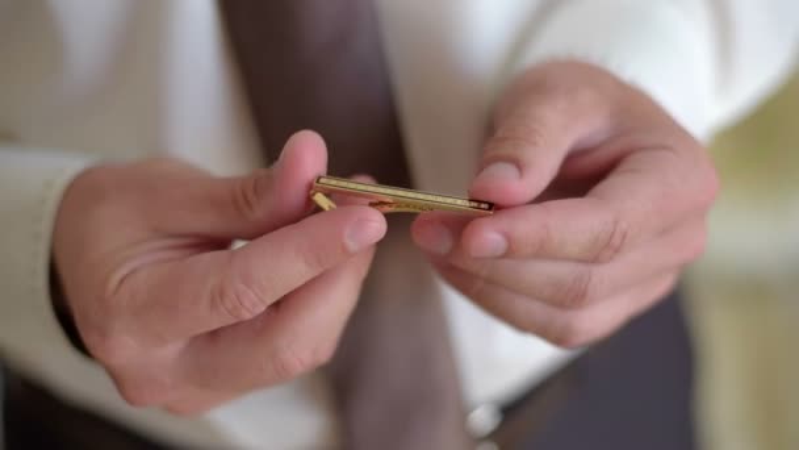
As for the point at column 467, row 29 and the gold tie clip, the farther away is the point at column 467, row 29.
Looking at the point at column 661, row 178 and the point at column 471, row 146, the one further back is the point at column 471, row 146.
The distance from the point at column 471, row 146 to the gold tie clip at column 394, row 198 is 11.8 cm.
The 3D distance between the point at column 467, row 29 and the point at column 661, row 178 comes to 9.9 cm.
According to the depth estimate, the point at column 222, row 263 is 34.2 cm from the camera.
